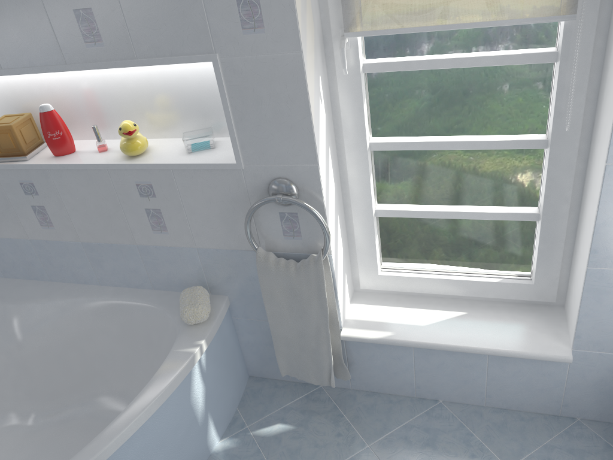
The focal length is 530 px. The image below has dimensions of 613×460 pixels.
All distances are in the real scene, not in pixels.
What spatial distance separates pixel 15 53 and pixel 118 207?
0.58m

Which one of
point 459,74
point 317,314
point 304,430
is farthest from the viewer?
point 304,430

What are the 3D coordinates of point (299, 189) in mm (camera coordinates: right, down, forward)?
(-21, -125, 1647)

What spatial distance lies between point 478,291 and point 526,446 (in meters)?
0.54

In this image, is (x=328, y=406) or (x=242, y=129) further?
(x=328, y=406)

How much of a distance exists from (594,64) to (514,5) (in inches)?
10.9

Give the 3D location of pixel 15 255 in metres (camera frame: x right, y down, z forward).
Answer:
(-1.22, 0.11, 2.23)

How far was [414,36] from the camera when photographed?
1.50m

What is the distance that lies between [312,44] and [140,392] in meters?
1.18

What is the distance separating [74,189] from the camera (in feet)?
6.28

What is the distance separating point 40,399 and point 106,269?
0.61 m

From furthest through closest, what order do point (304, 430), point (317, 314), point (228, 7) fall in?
point (304, 430)
point (317, 314)
point (228, 7)

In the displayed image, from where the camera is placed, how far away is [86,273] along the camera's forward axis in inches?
85.2

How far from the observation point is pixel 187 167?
5.62 ft

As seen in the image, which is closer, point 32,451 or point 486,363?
point 486,363

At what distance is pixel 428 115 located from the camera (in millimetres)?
1614

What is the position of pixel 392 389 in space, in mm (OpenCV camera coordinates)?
(332, 614, 2052)

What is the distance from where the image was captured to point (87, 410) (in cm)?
218

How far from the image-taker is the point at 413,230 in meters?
1.86

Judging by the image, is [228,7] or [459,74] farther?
[459,74]

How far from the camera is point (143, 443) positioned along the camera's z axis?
1648 mm

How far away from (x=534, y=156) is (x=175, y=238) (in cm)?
123

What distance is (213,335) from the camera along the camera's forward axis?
1.88 m
